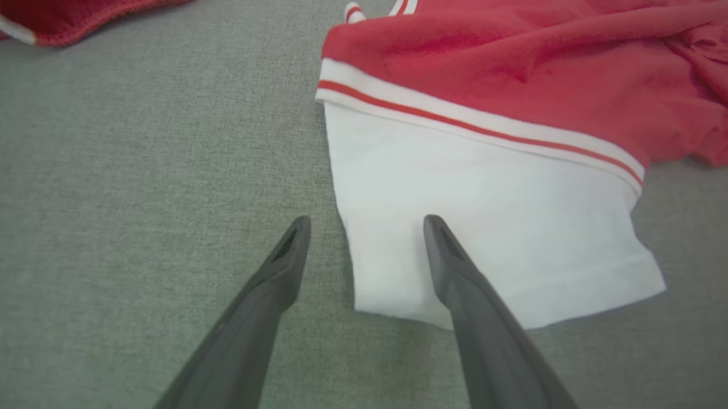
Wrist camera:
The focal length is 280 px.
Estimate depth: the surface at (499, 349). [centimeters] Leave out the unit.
6.3

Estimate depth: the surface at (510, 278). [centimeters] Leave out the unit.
11.1

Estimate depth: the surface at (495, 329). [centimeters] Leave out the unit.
6.6

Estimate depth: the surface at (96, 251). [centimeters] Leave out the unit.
10.2

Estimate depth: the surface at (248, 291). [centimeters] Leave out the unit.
7.3

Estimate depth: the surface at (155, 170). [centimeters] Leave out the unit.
11.6

